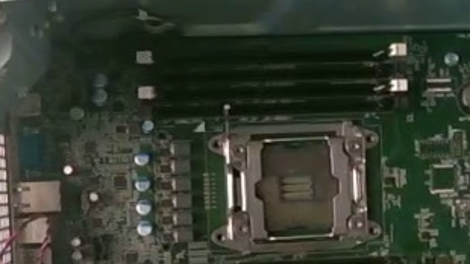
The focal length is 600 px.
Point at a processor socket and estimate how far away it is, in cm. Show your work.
Location: (297, 176)
Edges: (228, 191), (366, 184)
Size in the image = sqrt((366 - 228)^2 + (191 - 184)^2) = 138 px
Real size: about 8.3 cm
Depth = focal length * real size / size in the image = 600 * 8.3 / 138 = 36.1 cm
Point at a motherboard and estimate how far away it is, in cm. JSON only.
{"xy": [287, 207], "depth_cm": 35.8}
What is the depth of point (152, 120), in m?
0.356
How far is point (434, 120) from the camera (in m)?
0.362
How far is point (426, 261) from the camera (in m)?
0.365
